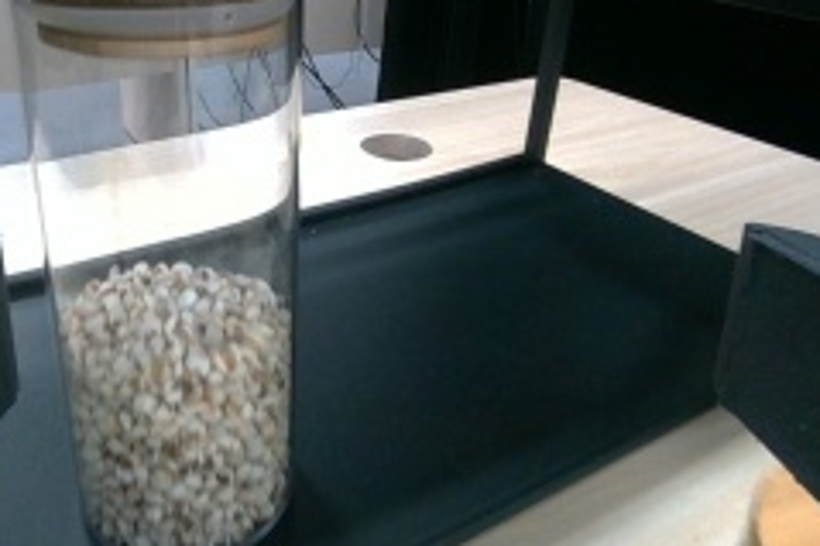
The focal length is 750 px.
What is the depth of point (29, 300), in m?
0.352
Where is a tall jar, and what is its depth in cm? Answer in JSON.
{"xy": [156, 15], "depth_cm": 15.5}
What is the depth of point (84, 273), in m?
0.183
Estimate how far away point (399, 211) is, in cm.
44.5
